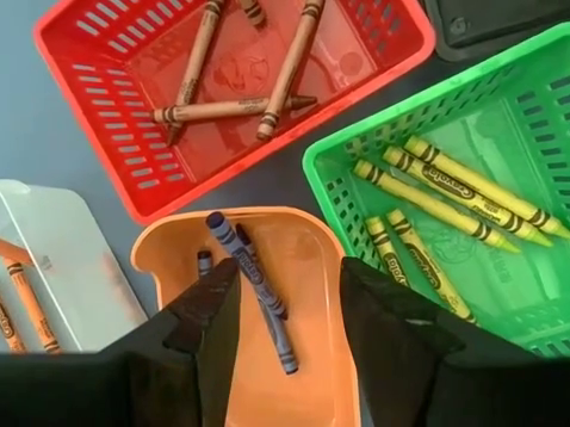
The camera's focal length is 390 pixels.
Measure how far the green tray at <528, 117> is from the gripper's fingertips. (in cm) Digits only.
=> 15.3
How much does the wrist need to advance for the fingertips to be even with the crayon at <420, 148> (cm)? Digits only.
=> 9.8
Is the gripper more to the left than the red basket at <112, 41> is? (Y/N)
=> N.
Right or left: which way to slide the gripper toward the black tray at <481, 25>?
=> right
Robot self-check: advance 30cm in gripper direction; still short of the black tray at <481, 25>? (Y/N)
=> N.
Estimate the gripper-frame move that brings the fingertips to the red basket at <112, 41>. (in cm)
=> left by 8.9, then up by 6.8, then forward by 13.7
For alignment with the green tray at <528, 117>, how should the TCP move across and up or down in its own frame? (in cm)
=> right by 12.0, then up by 3.3
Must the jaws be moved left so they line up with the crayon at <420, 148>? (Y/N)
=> N.
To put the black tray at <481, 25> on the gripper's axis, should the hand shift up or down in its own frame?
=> up
